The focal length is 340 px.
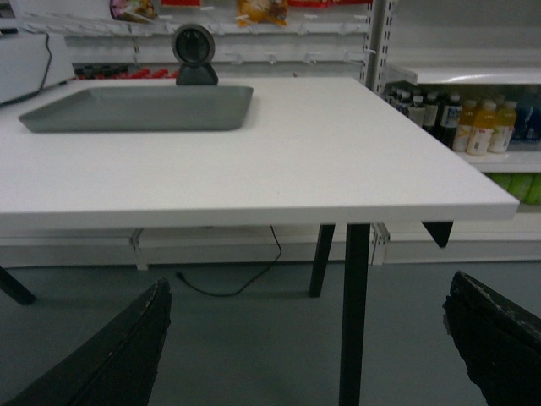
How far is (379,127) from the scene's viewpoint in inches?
23.01

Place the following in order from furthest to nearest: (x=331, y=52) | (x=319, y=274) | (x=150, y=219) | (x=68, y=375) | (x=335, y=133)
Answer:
(x=331, y=52) > (x=319, y=274) > (x=335, y=133) > (x=150, y=219) > (x=68, y=375)

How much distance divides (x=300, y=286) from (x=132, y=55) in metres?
1.12

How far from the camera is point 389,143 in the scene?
0.51m

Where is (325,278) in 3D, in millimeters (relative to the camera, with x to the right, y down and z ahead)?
(188, 269, 1333)

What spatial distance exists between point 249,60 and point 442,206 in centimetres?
120.0

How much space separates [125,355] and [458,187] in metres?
0.40

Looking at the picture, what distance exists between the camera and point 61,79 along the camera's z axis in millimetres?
837

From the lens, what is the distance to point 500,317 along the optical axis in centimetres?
8.0

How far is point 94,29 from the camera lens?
4.184 ft

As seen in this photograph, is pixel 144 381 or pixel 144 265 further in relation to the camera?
pixel 144 265

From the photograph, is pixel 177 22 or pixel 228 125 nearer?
pixel 228 125

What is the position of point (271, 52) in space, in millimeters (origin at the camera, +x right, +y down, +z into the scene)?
(-24, -626, 1344)

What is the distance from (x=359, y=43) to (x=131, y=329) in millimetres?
1486

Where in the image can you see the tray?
(139, 106)

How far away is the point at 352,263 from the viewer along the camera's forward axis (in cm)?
63.5

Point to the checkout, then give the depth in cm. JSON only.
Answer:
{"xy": [338, 161], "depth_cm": 45.2}

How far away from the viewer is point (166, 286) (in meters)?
0.10

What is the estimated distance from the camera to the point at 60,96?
2.603ft
